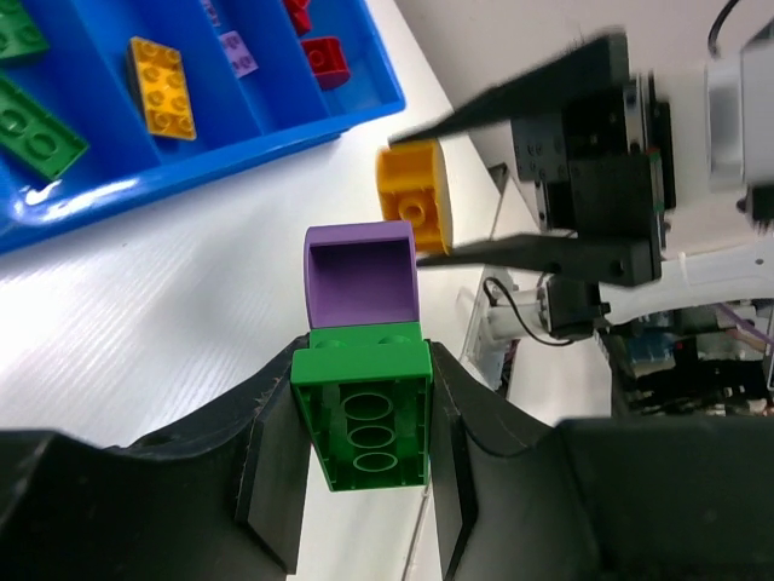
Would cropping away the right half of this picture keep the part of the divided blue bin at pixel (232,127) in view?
Yes
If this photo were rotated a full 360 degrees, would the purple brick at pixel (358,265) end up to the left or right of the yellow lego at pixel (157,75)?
Right
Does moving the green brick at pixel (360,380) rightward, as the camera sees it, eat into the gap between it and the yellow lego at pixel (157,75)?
No
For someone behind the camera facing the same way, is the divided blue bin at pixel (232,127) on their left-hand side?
Yes
